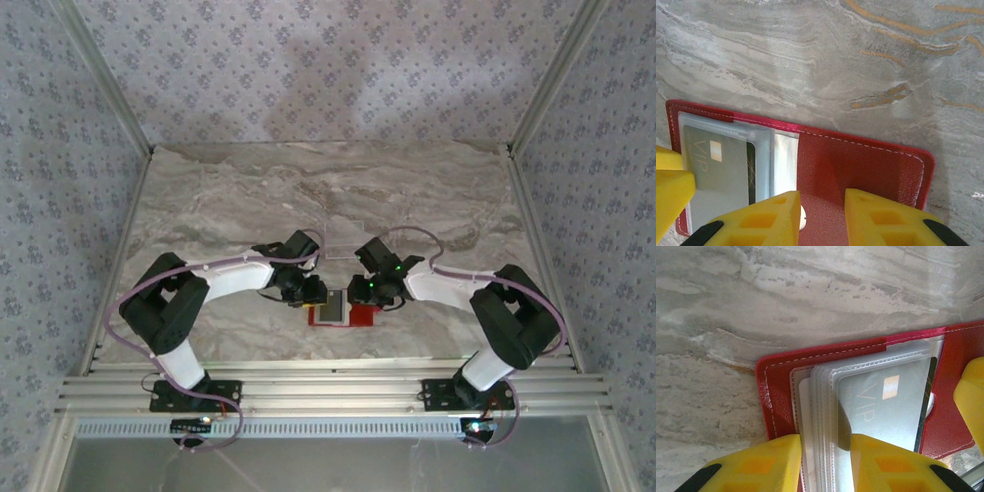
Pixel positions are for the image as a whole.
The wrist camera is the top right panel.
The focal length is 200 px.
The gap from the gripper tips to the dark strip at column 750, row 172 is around 42 mm.
